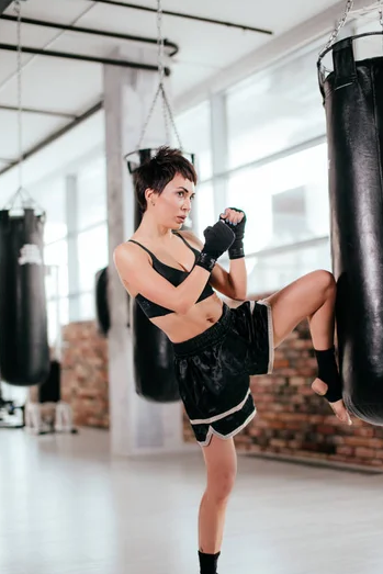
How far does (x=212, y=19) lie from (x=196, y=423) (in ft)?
16.0

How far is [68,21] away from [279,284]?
9.67ft

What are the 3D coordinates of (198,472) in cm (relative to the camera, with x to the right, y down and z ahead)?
(5, 147, 643)

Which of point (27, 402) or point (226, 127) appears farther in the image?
point (27, 402)

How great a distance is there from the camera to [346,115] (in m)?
2.56

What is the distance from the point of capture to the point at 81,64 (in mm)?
7821

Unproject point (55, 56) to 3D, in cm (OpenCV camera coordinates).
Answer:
(-124, -210, 747)

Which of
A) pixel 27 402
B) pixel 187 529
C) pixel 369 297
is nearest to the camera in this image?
pixel 369 297

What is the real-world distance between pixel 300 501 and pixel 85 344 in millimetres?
6616

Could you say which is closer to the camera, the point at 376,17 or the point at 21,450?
the point at 376,17

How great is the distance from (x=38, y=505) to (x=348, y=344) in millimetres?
3291

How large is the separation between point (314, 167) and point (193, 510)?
3.42 meters

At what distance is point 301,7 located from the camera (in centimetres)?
667

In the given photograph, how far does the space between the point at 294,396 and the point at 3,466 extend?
2646 mm

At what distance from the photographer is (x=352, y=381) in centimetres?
249

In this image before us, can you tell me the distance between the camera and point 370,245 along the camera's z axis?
97.0 inches

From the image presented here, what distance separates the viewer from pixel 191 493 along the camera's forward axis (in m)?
5.45

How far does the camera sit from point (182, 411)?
8.55m

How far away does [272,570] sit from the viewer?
3376 mm

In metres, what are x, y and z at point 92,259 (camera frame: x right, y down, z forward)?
(-1.40, -0.39, 11.55)

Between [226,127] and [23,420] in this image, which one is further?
[23,420]

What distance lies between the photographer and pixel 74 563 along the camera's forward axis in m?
3.61

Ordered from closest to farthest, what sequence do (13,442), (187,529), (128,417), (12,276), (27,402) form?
(187,529), (12,276), (128,417), (13,442), (27,402)
